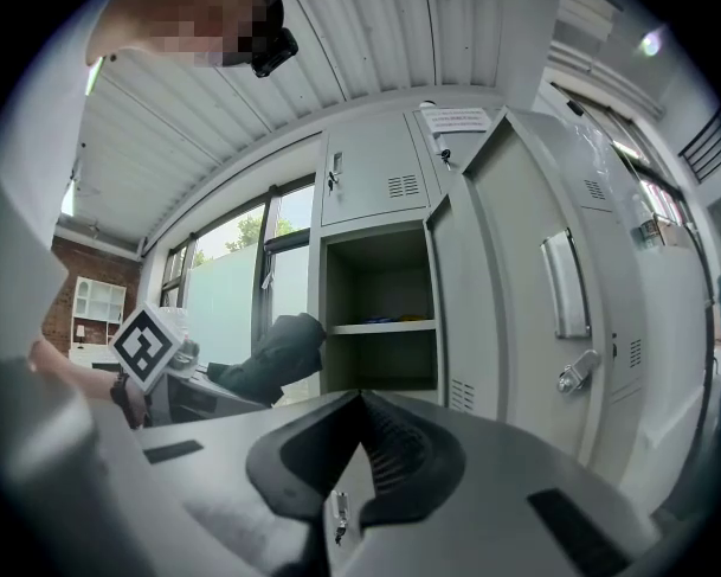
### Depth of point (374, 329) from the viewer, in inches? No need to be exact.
15 in

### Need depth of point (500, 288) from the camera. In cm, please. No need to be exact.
18 cm

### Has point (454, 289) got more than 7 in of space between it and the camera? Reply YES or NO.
YES

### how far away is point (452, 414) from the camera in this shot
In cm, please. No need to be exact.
7 cm

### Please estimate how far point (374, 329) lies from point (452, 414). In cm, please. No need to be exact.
32 cm

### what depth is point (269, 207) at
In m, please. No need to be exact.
1.48 m

